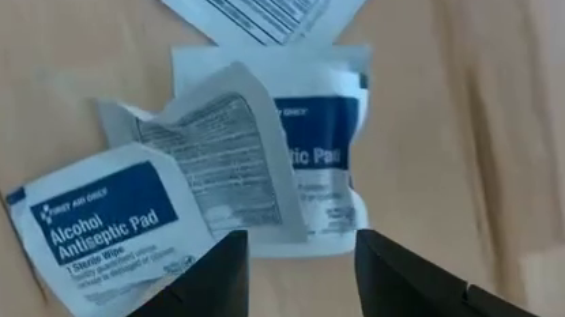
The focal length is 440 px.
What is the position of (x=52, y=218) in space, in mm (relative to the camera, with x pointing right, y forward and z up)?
(-64, 120, -17)

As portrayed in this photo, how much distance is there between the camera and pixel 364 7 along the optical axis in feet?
0.38

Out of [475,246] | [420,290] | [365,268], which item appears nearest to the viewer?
[420,290]

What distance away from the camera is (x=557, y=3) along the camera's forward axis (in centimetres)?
11.9

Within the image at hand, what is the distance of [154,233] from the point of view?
121mm

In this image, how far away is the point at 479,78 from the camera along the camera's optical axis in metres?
0.12

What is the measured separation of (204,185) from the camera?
117 millimetres

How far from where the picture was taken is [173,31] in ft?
0.38

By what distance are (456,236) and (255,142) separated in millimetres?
64

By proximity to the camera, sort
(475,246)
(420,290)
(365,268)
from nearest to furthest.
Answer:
(420,290), (365,268), (475,246)

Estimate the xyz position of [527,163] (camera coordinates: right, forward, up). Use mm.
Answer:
(69, 126, -2)

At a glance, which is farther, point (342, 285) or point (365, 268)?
point (342, 285)

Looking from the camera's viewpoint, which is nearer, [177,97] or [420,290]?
[420,290]

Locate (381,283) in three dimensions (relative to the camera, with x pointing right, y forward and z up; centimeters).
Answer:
(2.1, 9.4, -2.7)

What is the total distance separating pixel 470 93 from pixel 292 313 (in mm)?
80

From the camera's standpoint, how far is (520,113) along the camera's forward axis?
4.86 inches

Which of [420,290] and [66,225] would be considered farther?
[66,225]

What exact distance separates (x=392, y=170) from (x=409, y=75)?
26 millimetres

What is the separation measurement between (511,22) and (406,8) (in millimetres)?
28

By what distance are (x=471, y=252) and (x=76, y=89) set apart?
0.392 feet

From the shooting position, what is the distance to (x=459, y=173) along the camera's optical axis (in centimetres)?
12.6

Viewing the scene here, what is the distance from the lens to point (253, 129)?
0.386 ft

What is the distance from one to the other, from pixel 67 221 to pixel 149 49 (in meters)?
0.05
